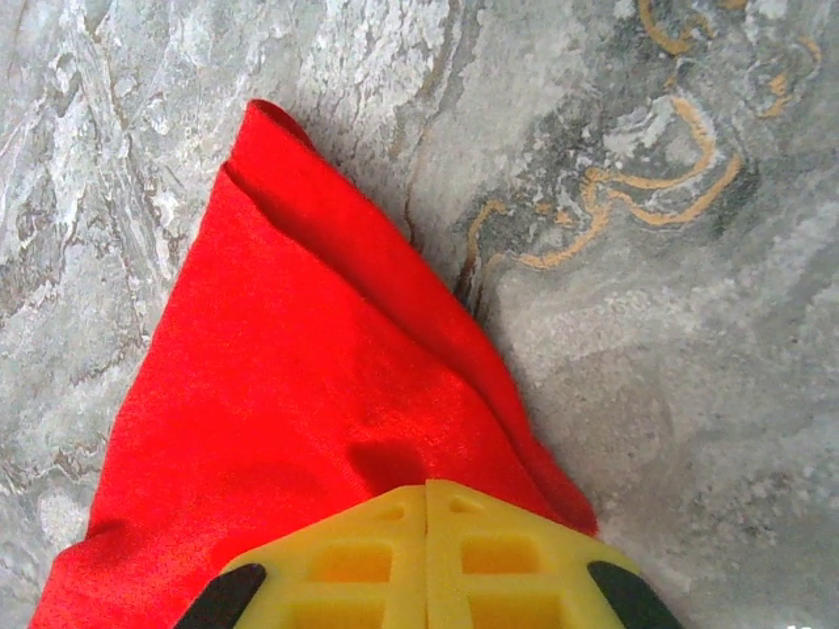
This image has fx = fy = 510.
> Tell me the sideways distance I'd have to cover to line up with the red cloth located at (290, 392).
left 1.3 in
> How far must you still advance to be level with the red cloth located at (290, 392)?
roughly 1.5 in
